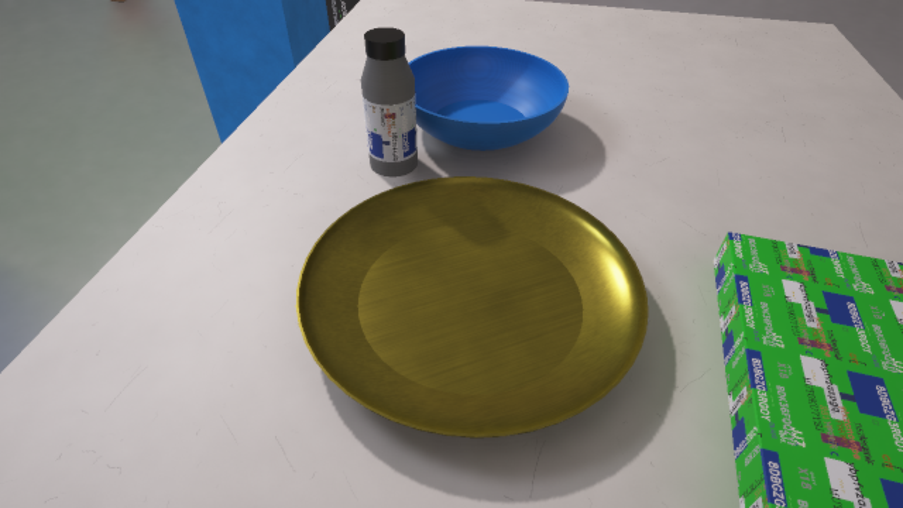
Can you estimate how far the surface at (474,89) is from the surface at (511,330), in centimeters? 31 cm.
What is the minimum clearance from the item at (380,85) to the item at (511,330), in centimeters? 4 cm.
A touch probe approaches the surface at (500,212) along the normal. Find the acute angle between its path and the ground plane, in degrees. 68 degrees.
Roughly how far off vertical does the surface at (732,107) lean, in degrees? 90 degrees.
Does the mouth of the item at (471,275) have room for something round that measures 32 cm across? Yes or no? No.
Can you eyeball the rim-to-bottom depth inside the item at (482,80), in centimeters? 4 cm.
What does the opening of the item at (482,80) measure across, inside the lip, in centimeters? 15 cm.
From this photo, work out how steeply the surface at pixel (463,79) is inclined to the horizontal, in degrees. 49 degrees.
